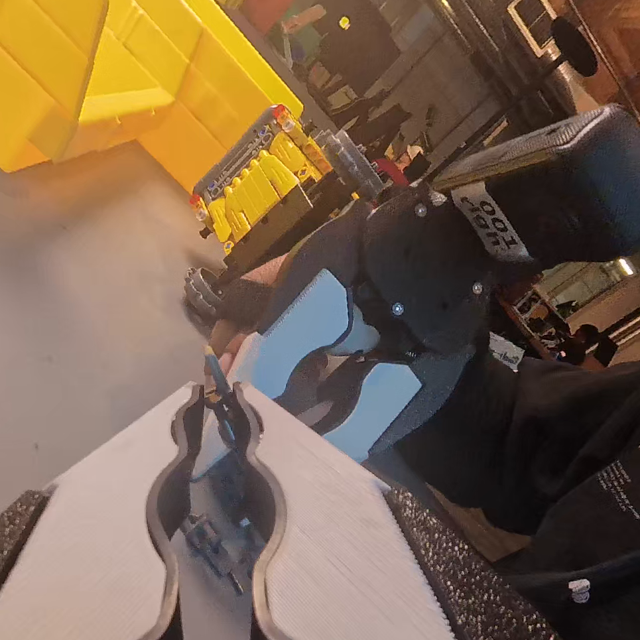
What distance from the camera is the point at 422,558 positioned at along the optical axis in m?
0.08

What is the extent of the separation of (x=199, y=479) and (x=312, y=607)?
179 millimetres

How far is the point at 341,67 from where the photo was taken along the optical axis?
489.3 cm

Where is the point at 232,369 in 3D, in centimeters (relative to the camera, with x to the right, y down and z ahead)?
(-3.6, 2.1, 21.2)

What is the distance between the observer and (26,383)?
19.4cm

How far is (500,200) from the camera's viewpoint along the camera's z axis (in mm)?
224

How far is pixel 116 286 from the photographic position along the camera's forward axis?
0.982 feet

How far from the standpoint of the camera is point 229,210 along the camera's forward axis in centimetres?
38.5

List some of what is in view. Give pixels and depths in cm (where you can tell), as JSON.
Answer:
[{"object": "yellow brick vehicle", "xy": [260, 183], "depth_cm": 37.8}, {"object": "grey track link", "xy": [223, 418]}, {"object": "dark sleeve", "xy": [625, 497], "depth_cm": 34.2}]

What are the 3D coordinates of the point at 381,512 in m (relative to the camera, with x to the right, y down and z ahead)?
(0.010, 0.034, 0.089)

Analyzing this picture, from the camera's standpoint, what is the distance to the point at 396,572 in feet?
0.25

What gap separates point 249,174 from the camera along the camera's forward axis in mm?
393
